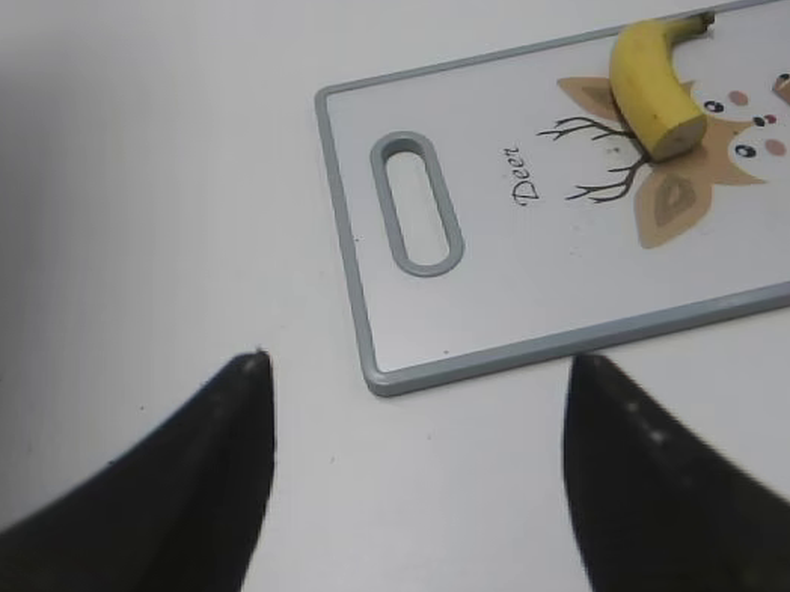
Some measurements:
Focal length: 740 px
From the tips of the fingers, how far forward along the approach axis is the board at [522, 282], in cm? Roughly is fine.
25
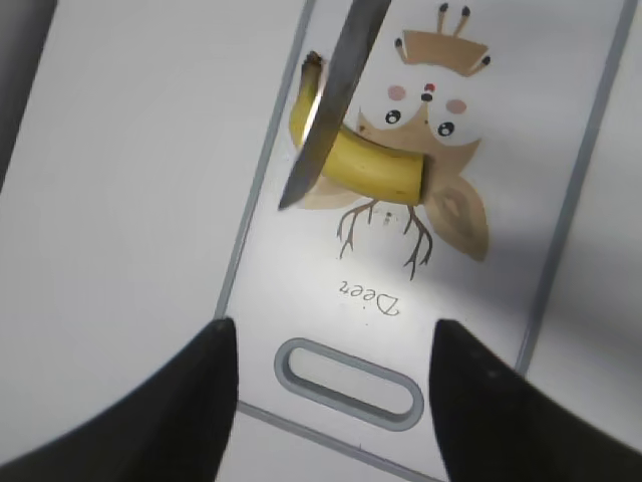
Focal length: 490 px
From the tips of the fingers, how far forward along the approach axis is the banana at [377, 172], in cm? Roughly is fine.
20
